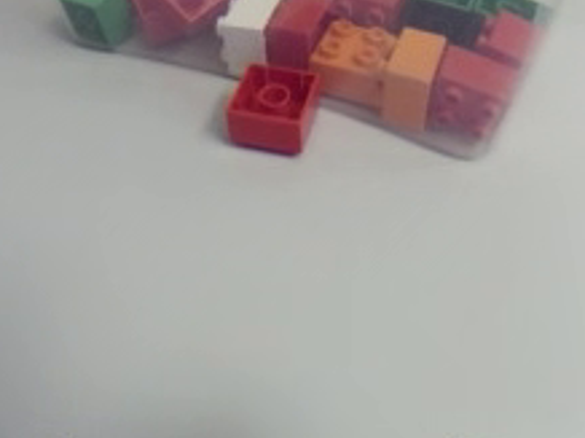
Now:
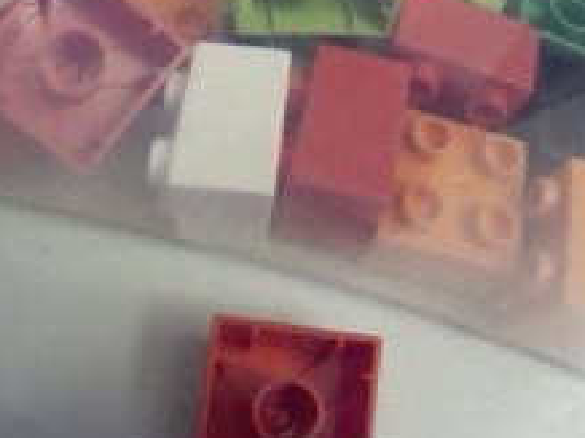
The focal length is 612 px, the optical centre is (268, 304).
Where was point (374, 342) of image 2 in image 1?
[302, 87]
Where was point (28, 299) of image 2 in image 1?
[157, 94]
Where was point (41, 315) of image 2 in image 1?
[161, 100]
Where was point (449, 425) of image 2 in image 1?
[350, 154]
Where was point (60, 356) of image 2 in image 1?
[166, 113]
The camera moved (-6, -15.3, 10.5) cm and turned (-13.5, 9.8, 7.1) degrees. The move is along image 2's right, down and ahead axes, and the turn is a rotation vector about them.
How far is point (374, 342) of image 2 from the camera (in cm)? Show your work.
Same point in image 1: (302, 87)
Lens distortion: too large to triangulate
Depth by eye ≈ 11.2 cm
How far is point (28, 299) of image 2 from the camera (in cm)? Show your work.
Same point in image 1: (157, 94)
Lens distortion: too large to triangulate
Depth by eye ≈ 13.3 cm
